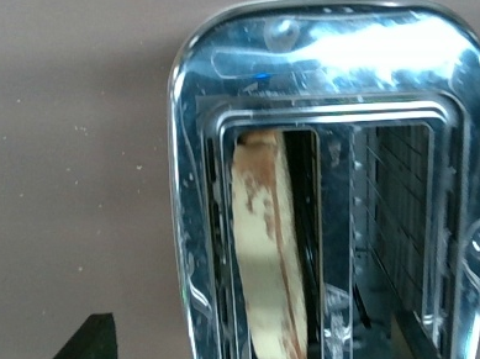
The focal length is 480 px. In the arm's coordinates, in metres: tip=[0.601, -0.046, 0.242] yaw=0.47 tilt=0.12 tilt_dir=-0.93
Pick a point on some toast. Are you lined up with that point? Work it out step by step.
Toast: at (264, 258)
Going straight down, the gripper lands at: (258, 248)
Gap right in the picture ≈ 0.003 m
Gap up in the picture ≈ -0.006 m
Picture right, in the arm's axes = (cos(yaw), sin(yaw)) = (cos(0.47), sin(0.47)) = (0.892, 0.453)
Picture up, in the arm's axes = (-sin(yaw), cos(yaw)) = (-0.453, 0.892)
Move = gap right × picture right + gap up × picture up = 0.003 × (0.892, 0.453) + (-0.006) × (-0.453, 0.892) = (0.005, -0.004) m
Target = tip + move = (0.601, -0.046) + (0.005, -0.004) = (0.606, -0.050) m
Length of the move = √(0.005² + (-0.004)²) = 0.006 m
Lined up (within 0.02 m)? 0.006 < 0.02, so yes
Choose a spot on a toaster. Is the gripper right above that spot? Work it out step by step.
Toaster: at (455, 159)
Going straight down, the gripper lands at: (258, 248)
Gap right in the picture ≈ 0.092 m
Gap up in the picture ≈ 0.038 m
Picture right, in the arm's axes = (cos(yaw), sin(yaw)) = (cos(0.47), sin(0.47)) = (0.892, 0.453)
Picture up, in the arm's axes = (-sin(yaw), cos(yaw)) = (-0.453, 0.892)
Move = gap right × picture right + gap up × picture up = 0.092 × (0.892, 0.453) + 0.038 × (-0.453, 0.892) = (0.065, 0.076) m
Target = tip + move = (0.601, -0.046) + (0.065, 0.076) = (0.666, 0.030) m
Length of the move = √(0.065² + 0.076²) = 0.100 m
Lined up (within 0.02 m)? 0.100 ≥ 0.02, so no
